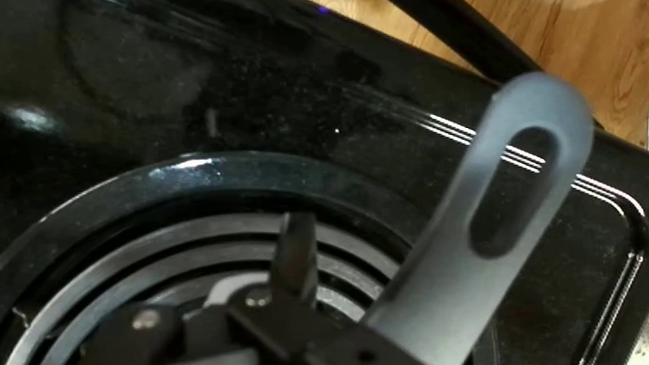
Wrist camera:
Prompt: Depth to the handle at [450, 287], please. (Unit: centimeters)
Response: 17 cm

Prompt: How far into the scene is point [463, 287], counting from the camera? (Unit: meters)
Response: 0.17 m

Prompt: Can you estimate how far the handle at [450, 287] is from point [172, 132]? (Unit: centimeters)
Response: 13 cm

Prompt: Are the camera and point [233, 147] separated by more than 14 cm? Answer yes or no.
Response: yes

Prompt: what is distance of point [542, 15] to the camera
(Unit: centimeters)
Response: 121 cm

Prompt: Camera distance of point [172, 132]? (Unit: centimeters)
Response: 25 cm

